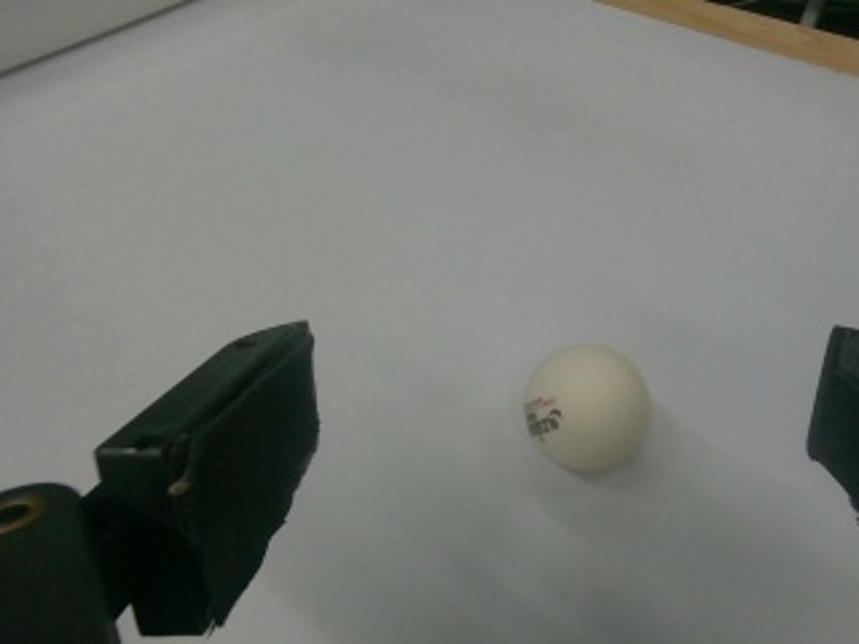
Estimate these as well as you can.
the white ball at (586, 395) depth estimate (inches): 7
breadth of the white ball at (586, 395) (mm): 37
